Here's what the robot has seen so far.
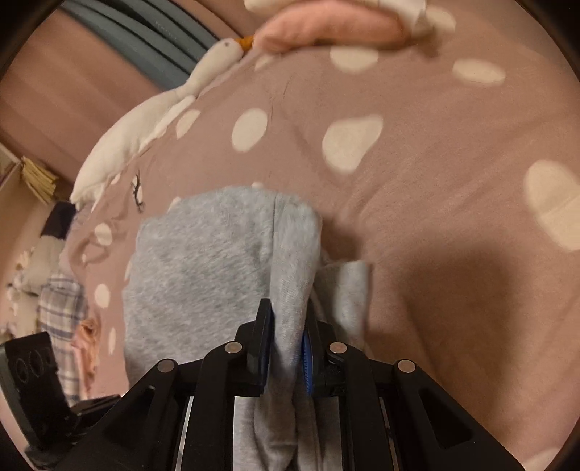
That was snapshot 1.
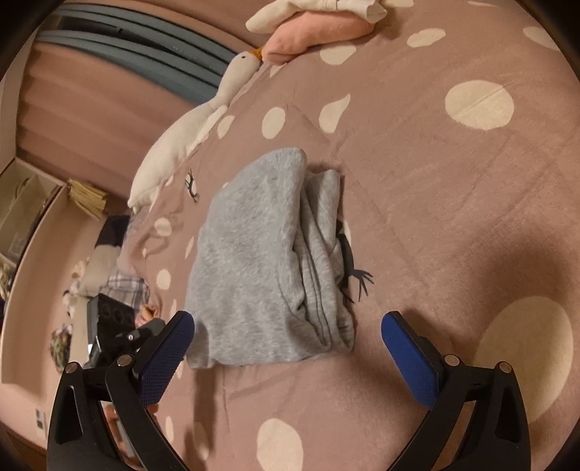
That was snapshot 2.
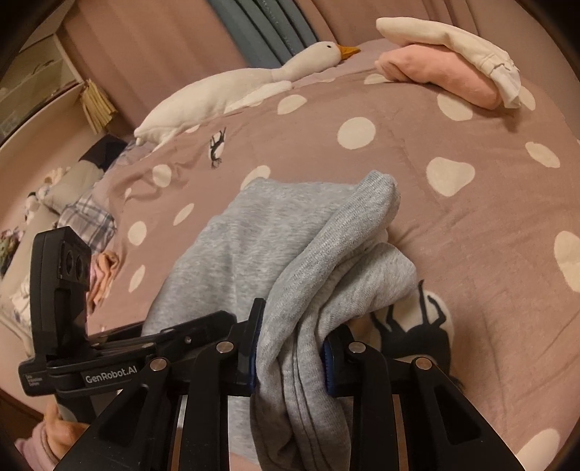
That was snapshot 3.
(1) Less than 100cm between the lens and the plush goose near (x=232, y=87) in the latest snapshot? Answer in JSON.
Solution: {"estimate": true}
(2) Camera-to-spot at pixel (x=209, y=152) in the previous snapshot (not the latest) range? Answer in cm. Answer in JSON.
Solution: {"estimate_cm": 51.8}
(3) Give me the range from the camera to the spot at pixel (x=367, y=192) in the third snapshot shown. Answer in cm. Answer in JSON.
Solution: {"estimate_cm": 9.7}
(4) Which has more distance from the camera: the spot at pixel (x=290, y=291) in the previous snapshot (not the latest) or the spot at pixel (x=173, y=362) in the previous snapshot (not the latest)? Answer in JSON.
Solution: {"estimate": "spot at pixel (x=290, y=291) in the previous snapshot (not the latest)"}
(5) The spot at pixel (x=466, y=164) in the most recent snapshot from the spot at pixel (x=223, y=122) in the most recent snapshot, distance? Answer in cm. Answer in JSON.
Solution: {"estimate_cm": 52.4}
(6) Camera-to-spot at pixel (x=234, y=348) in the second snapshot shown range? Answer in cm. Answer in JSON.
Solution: {"estimate_cm": 18.1}
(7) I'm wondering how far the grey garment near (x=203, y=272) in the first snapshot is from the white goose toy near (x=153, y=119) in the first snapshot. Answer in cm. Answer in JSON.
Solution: {"estimate_cm": 63.8}
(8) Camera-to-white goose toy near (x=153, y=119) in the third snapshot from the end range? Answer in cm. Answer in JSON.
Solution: {"estimate_cm": 49.2}
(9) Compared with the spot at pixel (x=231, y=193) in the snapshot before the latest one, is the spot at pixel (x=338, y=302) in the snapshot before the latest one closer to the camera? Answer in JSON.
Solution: {"estimate": true}
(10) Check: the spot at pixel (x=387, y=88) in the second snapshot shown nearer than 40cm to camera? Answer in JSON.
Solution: {"estimate": true}
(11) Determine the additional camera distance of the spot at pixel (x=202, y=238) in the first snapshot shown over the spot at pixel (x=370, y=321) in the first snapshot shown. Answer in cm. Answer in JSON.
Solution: {"estimate_cm": 3.5}
